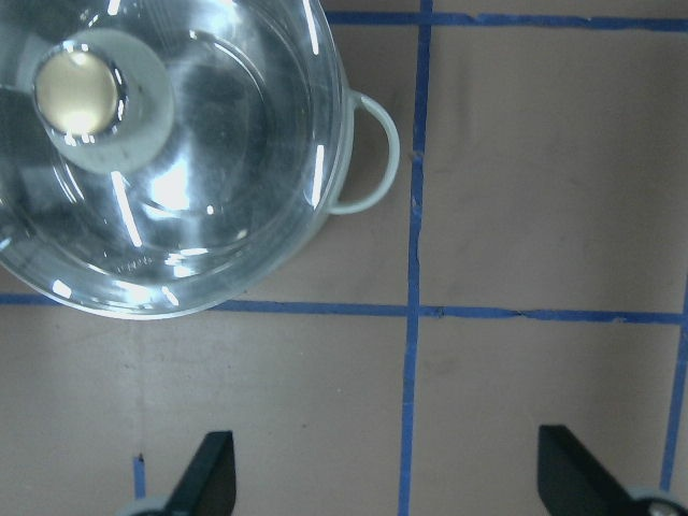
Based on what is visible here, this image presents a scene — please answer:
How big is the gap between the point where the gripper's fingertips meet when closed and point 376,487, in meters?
0.34

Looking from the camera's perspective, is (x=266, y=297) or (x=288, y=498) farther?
(x=288, y=498)

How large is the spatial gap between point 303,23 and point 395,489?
0.39 m

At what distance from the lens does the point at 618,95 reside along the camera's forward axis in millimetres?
401

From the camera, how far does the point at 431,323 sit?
43.4cm

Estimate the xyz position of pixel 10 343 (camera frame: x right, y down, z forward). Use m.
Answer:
(-0.302, 0.077, 0.447)

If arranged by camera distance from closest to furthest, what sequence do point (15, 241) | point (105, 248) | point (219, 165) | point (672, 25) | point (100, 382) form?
point (15, 241) < point (105, 248) < point (219, 165) < point (672, 25) < point (100, 382)

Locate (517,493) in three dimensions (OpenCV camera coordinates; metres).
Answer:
(0.156, 0.215, 0.455)

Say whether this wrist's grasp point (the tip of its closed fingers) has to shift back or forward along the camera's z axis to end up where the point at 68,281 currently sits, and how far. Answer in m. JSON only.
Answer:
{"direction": "forward", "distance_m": 0.150}

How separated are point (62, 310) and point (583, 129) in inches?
18.47

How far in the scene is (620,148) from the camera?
16.04 inches

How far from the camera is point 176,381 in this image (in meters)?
0.45

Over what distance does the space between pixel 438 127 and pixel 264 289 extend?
0.654 ft

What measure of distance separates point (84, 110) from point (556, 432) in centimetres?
22.5

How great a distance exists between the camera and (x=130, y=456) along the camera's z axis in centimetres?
46.0

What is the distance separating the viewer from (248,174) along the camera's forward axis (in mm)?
370

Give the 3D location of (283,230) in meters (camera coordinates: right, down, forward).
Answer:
(-0.037, -0.016, 0.296)

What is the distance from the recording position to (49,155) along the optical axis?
32.8 centimetres

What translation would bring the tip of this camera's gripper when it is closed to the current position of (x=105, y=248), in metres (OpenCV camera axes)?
(-0.172, -0.064, 0.173)

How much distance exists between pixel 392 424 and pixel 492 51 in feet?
1.07

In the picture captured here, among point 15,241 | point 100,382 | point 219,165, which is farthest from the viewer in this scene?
point 100,382

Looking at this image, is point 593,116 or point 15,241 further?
point 593,116

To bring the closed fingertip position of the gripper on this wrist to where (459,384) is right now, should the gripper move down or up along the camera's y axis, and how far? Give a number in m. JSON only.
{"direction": "down", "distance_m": 0.054}

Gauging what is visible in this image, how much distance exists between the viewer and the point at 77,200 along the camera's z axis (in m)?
0.33

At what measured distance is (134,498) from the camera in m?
0.47

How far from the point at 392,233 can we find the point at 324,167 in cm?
14.7
